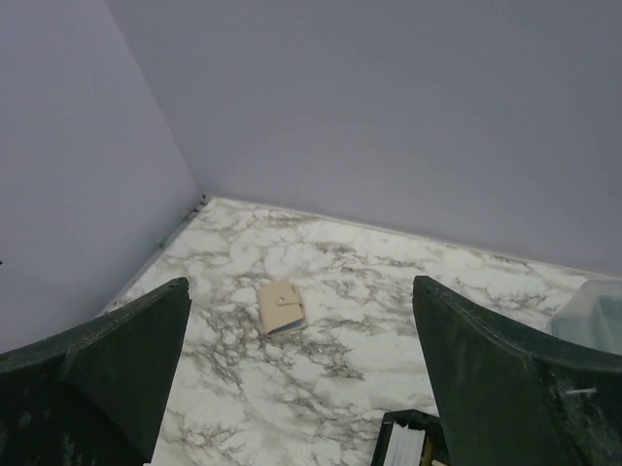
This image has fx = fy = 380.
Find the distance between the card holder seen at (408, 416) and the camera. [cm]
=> About 50.2 centimetres from the camera.
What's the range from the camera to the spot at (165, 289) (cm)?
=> Looks like 12.9 centimetres.
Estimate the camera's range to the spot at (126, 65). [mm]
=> 793 millimetres from the camera.
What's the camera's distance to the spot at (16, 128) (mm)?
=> It's about 637 millimetres away.
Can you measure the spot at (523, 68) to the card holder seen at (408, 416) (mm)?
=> 493 millimetres
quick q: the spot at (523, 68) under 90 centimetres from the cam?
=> yes
